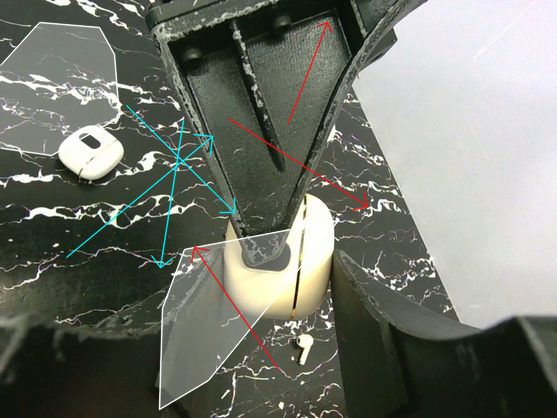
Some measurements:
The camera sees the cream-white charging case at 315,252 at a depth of 134 mm.
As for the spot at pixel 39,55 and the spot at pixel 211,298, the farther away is the spot at pixel 39,55.
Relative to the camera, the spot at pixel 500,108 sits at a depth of 575 mm.
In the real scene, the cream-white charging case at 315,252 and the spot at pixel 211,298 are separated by 45 mm, point to point.
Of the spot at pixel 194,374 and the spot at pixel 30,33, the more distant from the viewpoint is the spot at pixel 30,33.
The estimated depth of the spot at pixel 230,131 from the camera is 116 mm.
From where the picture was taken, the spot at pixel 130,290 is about 302 mm away.
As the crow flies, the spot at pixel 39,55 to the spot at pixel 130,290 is 261 mm.
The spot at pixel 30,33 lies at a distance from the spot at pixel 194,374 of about 420 mm.
